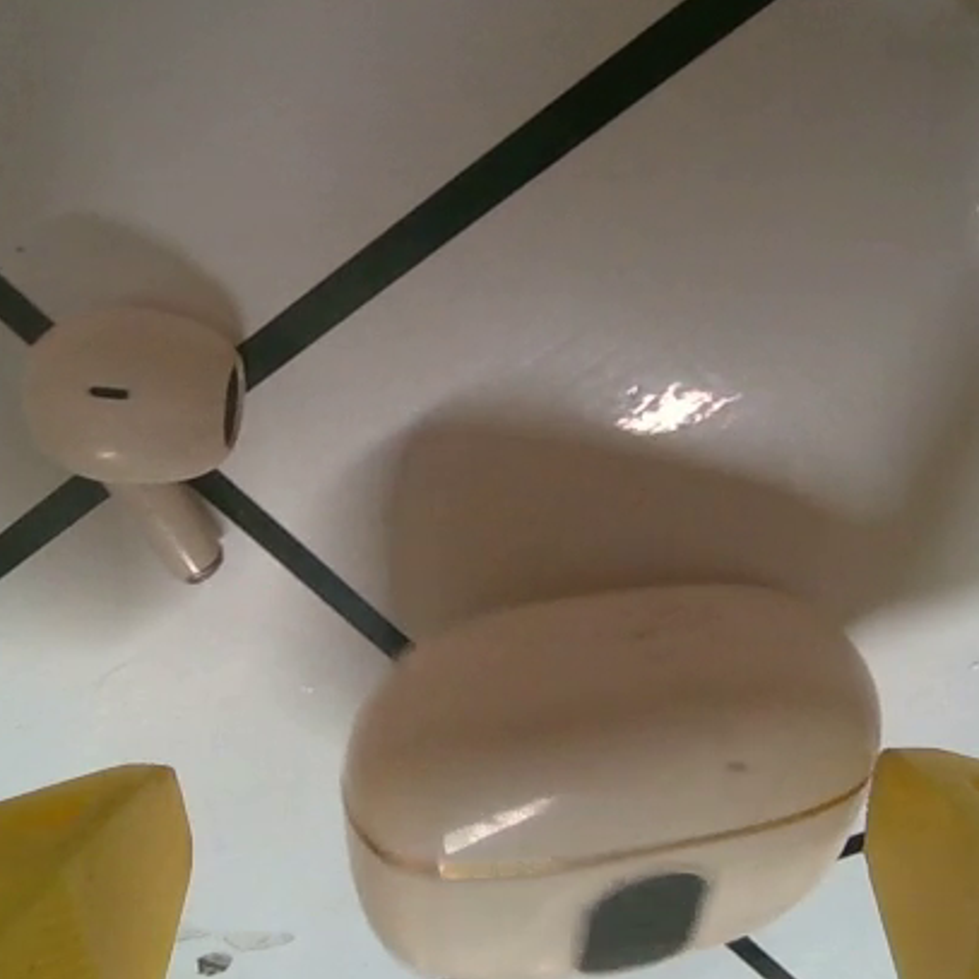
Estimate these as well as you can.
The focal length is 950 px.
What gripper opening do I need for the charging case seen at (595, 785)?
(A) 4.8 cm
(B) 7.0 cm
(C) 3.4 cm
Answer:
A
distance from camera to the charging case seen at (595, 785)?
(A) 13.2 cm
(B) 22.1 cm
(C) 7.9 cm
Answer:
C
